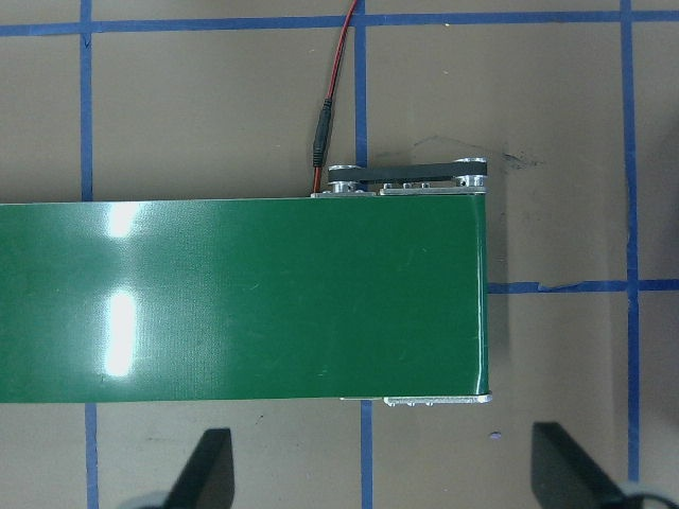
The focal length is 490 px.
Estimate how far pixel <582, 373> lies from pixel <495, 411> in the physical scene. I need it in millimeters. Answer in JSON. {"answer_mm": 85}
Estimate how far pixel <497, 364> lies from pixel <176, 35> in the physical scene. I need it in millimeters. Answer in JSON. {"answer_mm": 406}
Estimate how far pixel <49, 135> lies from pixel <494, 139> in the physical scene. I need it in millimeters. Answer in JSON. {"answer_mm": 393}
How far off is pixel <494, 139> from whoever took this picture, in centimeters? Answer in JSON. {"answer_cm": 43.3}
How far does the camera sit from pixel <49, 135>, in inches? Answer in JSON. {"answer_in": 17.0}
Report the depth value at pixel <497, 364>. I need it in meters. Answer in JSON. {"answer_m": 0.435}
